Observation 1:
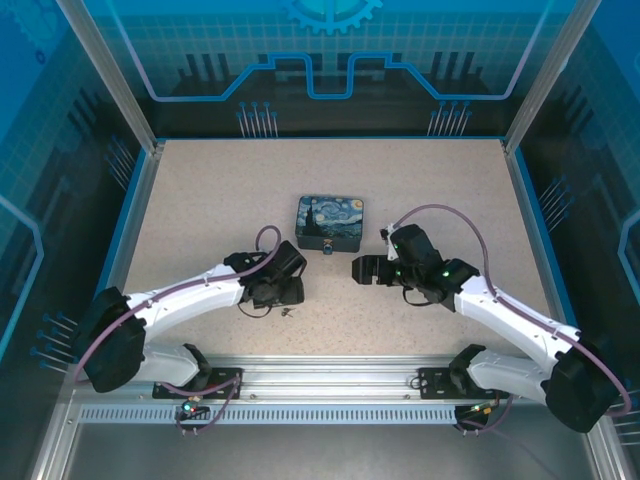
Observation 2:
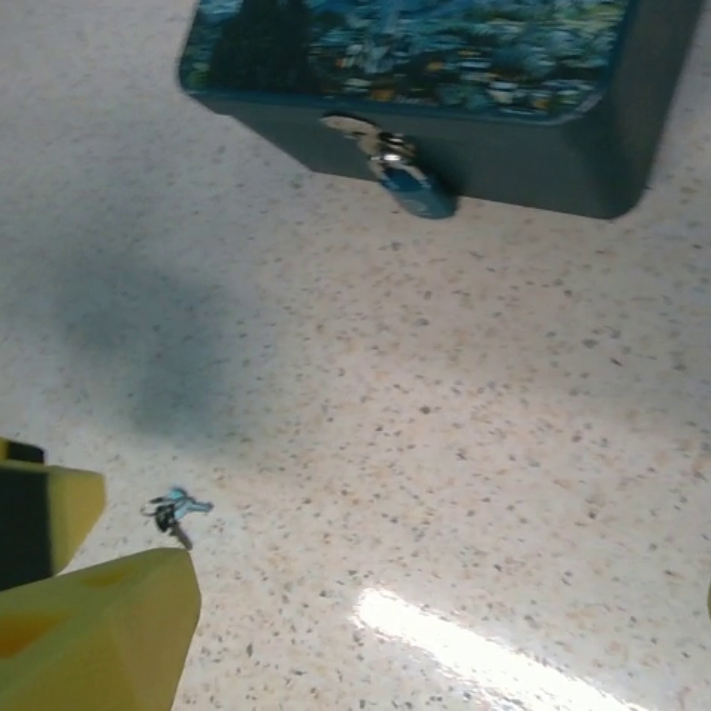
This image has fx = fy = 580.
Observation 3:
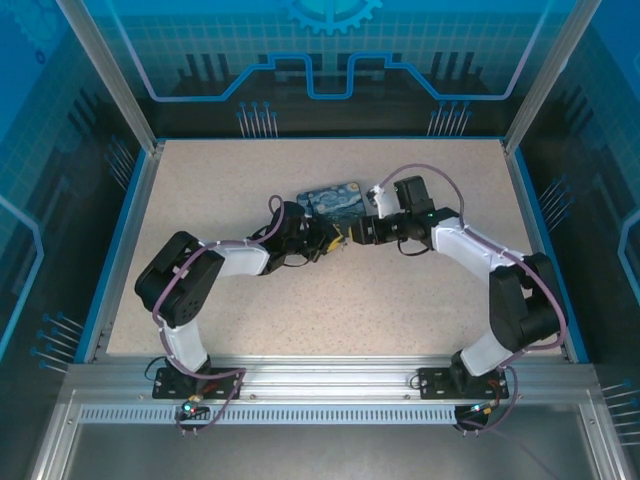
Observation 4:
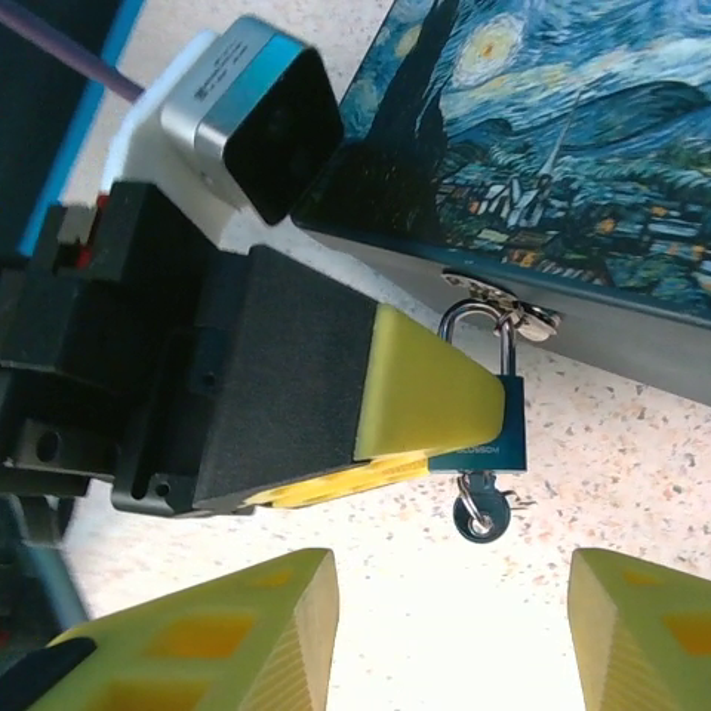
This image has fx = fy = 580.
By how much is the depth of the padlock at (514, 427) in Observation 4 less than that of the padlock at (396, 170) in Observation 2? 7.7 cm.
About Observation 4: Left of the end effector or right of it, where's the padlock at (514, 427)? Right.
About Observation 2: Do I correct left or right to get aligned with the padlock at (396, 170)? Left.
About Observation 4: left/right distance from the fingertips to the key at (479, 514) 0.7 cm to the right.
